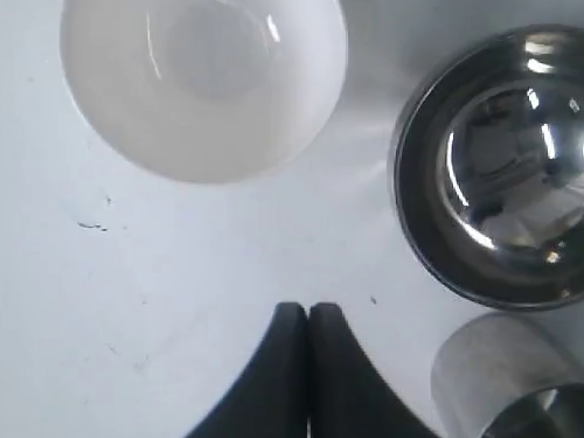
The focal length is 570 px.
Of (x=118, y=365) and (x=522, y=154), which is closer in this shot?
(x=522, y=154)

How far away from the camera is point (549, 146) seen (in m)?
0.246

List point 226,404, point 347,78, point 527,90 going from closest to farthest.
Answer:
point 226,404, point 527,90, point 347,78

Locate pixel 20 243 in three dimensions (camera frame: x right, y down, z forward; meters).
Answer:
(-0.139, 0.012, 0.299)

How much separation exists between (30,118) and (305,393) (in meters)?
0.248

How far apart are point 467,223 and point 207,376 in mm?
162

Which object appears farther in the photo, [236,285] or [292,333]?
[236,285]

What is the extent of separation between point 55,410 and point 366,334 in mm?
173

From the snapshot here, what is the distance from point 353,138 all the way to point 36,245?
0.171 metres

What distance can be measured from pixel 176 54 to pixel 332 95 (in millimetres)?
81

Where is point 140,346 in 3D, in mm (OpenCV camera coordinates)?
(-81, 68, 313)

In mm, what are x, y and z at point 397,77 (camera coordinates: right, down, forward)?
(53, -71, 285)

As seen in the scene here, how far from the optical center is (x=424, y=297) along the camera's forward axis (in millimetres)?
310

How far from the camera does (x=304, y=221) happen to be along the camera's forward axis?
300mm

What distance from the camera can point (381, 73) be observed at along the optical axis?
0.934ft

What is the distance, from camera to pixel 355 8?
27.8 cm

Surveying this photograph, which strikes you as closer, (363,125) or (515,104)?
(515,104)

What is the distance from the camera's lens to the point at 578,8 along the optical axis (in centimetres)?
28.0

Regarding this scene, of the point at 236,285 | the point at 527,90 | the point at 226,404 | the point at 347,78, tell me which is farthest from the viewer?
the point at 236,285

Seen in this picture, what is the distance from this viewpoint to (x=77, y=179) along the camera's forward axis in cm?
29.3

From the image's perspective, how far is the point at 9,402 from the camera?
0.319 meters

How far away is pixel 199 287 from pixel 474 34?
0.625 ft

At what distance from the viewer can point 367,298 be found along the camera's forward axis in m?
0.310
